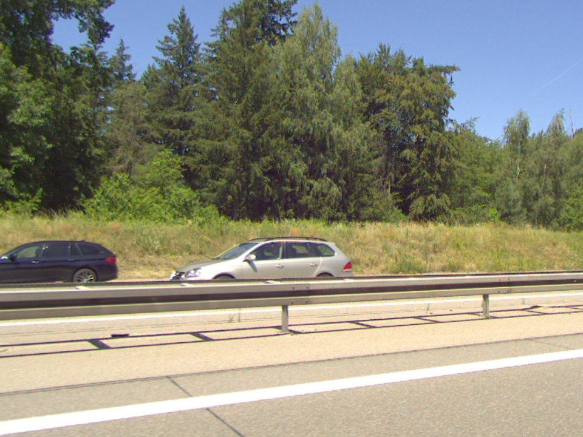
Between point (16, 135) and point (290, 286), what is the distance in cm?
3583

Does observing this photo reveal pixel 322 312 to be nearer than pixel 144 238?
Yes

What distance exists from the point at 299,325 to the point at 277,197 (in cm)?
4144

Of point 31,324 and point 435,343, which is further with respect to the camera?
point 31,324

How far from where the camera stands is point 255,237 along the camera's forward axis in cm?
3120

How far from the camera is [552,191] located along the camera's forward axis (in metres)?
60.9

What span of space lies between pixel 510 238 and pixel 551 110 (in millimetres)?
28813

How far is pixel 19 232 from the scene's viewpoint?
1047 inches

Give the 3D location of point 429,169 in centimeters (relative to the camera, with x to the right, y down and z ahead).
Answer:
(1390, -473, 5915)

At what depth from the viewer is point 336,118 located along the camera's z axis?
166 ft

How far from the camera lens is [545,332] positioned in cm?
820

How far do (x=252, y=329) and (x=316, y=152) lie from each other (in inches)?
1673

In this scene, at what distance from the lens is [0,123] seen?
4002 centimetres

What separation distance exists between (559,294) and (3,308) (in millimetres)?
11747

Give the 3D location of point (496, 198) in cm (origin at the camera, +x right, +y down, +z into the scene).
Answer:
(1960, -186, 5614)

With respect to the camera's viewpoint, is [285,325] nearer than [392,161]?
Yes

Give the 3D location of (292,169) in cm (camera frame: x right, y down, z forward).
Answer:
(16, -397, 4992)

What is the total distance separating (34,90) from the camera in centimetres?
3680

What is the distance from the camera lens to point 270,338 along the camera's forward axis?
25.0 feet

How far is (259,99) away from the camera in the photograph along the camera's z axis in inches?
1859

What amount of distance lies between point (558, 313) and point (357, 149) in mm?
40304

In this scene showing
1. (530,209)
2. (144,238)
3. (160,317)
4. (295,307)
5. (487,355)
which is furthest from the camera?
(530,209)

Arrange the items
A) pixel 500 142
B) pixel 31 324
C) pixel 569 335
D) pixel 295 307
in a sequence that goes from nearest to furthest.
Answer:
1. pixel 569 335
2. pixel 31 324
3. pixel 295 307
4. pixel 500 142
